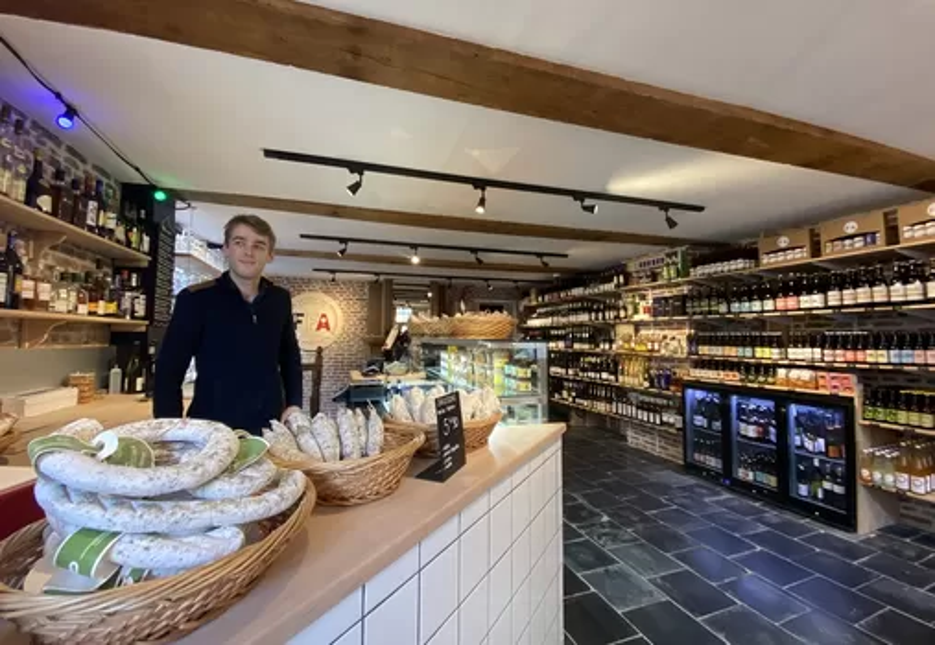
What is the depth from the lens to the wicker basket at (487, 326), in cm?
267.8
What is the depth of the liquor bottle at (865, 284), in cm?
322.4
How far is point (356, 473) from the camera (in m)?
0.920
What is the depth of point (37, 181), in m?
2.139
